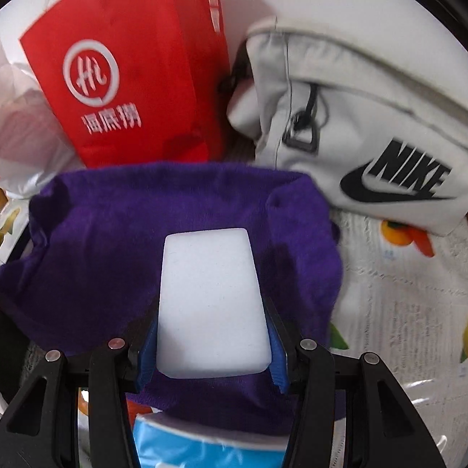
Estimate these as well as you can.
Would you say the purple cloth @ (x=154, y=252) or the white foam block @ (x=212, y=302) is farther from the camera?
purple cloth
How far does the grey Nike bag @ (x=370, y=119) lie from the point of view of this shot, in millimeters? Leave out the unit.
122
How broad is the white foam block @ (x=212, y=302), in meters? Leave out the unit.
0.050
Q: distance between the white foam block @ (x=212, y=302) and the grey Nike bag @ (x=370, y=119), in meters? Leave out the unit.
0.181
